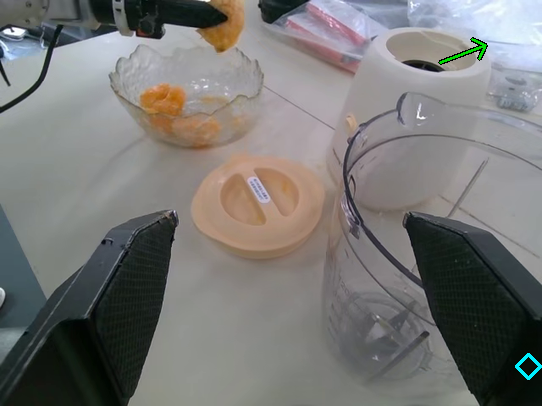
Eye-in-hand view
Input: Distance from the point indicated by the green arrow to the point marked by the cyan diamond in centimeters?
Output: 64.8
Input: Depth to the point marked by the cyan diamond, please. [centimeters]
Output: 5.6
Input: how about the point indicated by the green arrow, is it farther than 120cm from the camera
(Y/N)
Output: N.
